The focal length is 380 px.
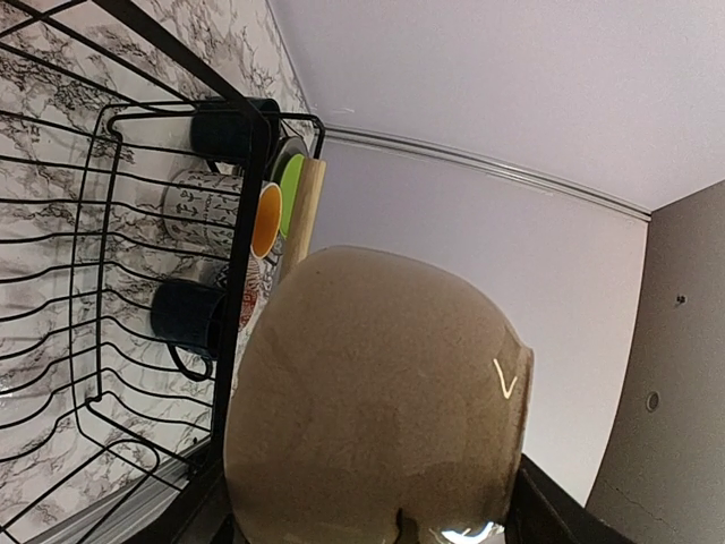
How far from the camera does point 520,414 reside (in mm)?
84

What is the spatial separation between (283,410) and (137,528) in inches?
21.44

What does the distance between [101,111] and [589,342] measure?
1.039 metres

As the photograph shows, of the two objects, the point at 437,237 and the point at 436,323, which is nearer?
the point at 436,323

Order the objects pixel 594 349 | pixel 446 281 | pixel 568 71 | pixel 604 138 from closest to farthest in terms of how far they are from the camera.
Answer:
pixel 446 281 < pixel 568 71 < pixel 604 138 < pixel 594 349

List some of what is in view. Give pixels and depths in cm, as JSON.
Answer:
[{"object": "dark-blue mug", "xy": [232, 127], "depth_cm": 38.6}, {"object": "patterned mug", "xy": [195, 206], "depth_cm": 37.4}, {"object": "bowl", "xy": [380, 397], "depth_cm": 8.1}]

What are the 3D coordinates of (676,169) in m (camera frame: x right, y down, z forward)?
(0.674, -0.242, 0.628)

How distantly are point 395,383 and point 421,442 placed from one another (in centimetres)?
1.5

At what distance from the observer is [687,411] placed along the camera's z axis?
1512 millimetres

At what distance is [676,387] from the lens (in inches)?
64.32

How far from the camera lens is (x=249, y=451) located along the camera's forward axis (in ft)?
0.258

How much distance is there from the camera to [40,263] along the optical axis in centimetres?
22.5

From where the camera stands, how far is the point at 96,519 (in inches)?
11.95

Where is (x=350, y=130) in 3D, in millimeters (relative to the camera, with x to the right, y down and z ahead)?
(-48, -373, 911)

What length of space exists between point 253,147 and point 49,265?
0.645ft

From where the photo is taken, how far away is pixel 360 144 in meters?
0.927

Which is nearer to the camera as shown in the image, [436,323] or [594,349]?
[436,323]

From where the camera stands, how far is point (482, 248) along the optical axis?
89.1 cm
